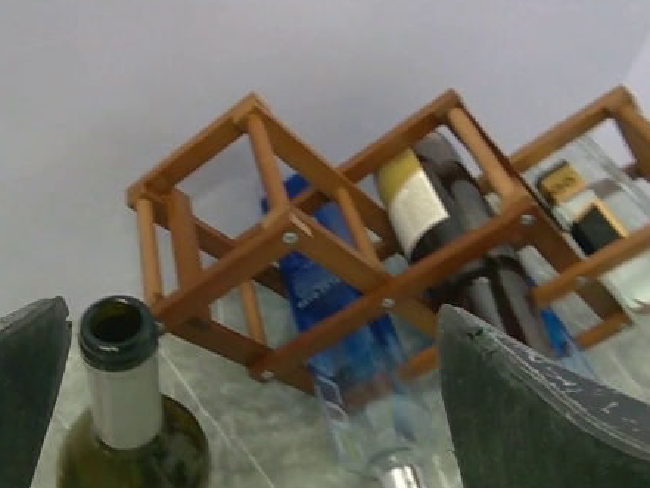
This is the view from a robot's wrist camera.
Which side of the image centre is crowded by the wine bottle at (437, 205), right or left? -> Right.
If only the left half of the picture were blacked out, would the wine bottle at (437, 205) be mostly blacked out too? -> No.
